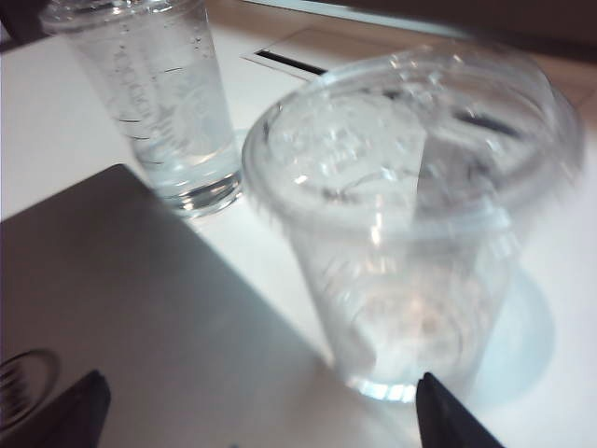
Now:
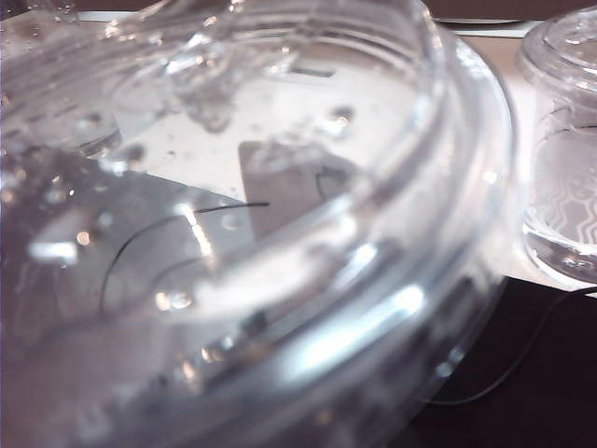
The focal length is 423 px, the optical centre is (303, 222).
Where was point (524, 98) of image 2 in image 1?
out of view
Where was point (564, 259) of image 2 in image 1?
out of view
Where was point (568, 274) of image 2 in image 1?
out of view
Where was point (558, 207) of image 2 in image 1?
out of view
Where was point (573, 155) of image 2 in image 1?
out of view
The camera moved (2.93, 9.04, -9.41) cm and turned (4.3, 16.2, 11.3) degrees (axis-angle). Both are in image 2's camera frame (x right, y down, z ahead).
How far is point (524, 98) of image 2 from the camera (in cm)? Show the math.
Same point in image 1: out of view, so can't triangulate
Estimated depth ≈ 34.9 cm
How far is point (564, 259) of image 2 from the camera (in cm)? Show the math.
Same point in image 1: out of view, so can't triangulate
Estimated depth ≈ 20.1 cm
